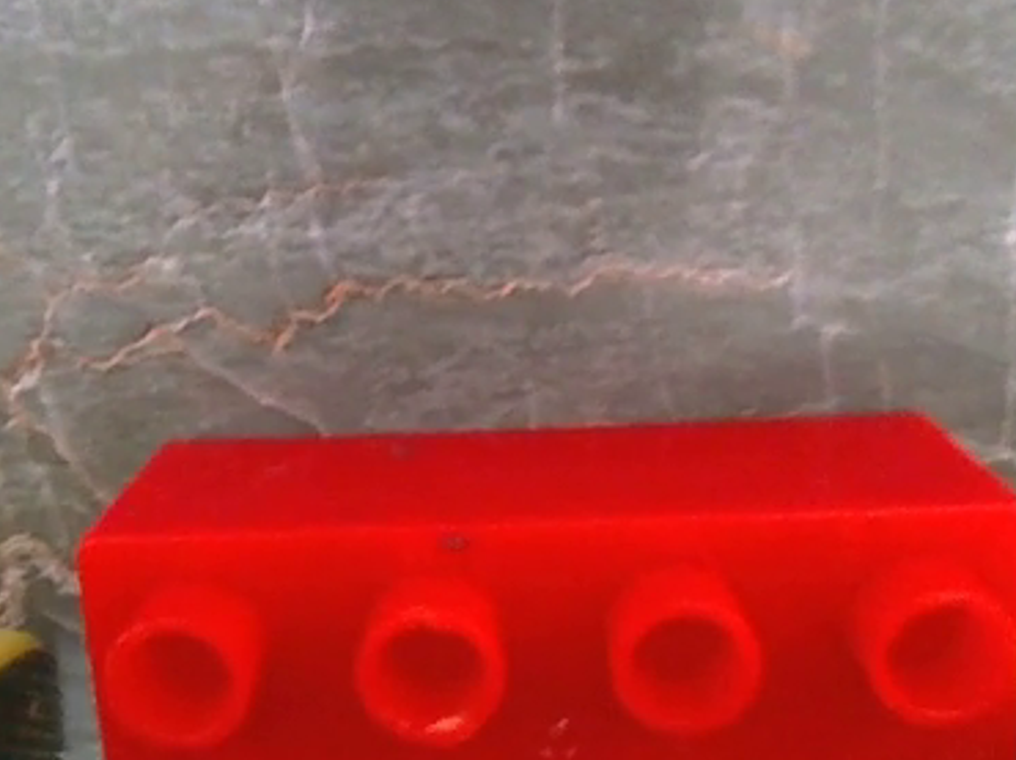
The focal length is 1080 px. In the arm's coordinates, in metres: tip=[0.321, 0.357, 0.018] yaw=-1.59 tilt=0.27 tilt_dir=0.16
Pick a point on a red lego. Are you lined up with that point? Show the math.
Red lego: at (665, 681)
Going straight down, the gripper lands at: (495, 679)
Error right in the picture ≈ 0.012 m
Error up in the picture ≈ 0.011 m
Picture right, in the arm's axes = (cos(yaw), sin(yaw)) = (cos(-1.59), sin(-1.59)) = (-0.019, -1.000)
Picture up, in the arm's axes = (-sin(yaw), cos(yaw)) = (1.000, -0.019)
Move = error right * picture right + error up * picture up = 0.012 * (-0.019, -1.000) + 0.011 * (1.000, -0.019) = (0.011, -0.012) m
Target = tip + move = (0.321, 0.357) + (0.011, -0.012) = (0.332, 0.345) m
Distance to move = sqrt(0.011^2 + (-0.012)^2) = 0.016 m
Lined up (within 0.02 m)? 0.016 < 0.02, so yes
